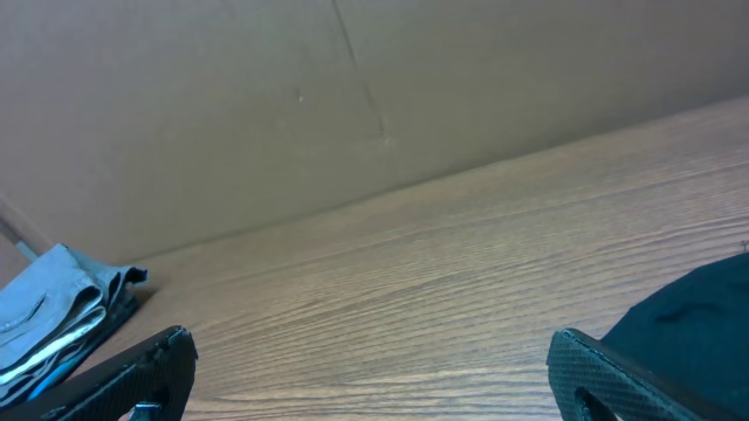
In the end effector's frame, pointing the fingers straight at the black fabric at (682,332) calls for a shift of 0.207 m right and 0.107 m down.
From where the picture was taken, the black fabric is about 0.250 m away.
